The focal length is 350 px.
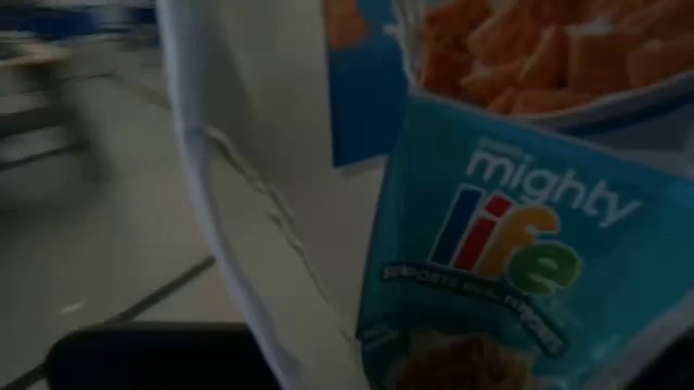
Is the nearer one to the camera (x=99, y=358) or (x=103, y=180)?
(x=99, y=358)

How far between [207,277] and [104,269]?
534 mm

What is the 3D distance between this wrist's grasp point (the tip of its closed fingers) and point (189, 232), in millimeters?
2117

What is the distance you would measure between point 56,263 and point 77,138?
3.625 feet

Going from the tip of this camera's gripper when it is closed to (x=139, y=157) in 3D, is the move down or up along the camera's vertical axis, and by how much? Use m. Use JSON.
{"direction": "up", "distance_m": 0.328}

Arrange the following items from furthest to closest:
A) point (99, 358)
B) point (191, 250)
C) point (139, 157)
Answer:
point (139, 157), point (191, 250), point (99, 358)

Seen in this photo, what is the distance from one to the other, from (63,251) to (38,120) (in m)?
0.90

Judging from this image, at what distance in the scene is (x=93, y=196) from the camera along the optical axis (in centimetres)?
223.2

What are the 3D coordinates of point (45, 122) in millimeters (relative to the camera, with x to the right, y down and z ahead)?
(-1889, -468, 2156)

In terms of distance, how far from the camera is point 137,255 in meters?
1.84

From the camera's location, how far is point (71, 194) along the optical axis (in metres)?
2.24

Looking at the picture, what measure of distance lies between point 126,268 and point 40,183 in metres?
1.16

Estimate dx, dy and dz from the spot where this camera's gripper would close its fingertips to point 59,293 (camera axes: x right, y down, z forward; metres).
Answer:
(-1.368, 0.426, 1.516)

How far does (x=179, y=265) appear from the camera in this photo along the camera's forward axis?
179.4 cm

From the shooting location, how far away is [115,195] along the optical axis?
2.25 metres

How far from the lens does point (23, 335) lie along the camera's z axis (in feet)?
4.77

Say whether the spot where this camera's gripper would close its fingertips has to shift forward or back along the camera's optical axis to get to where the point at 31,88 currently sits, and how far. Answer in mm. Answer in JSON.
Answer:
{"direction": "forward", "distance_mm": 2085}

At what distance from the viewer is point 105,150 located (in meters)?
2.71

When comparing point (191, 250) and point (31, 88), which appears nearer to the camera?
point (191, 250)

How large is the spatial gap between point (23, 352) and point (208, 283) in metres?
0.72

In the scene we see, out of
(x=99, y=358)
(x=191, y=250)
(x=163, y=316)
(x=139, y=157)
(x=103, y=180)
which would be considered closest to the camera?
(x=99, y=358)

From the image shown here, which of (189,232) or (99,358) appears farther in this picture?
(189,232)

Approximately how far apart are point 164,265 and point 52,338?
0.51 metres

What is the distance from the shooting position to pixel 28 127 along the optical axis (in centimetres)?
206.6

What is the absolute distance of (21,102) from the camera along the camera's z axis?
2.08m

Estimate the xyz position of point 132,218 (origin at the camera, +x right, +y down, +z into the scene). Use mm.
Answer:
(-1290, 120, 2077)

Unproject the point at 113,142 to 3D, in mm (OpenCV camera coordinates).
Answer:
(-1907, -451, 2813)
